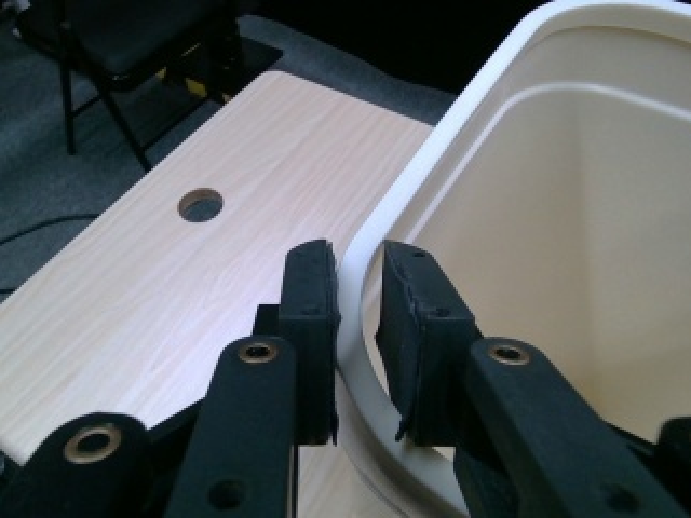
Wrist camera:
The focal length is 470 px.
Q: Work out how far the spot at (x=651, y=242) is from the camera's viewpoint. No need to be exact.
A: about 21cm
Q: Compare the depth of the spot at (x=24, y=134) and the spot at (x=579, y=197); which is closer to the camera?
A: the spot at (x=579, y=197)
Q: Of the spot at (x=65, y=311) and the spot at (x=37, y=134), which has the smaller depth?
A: the spot at (x=65, y=311)
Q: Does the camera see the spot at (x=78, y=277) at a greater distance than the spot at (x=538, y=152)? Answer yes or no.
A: yes
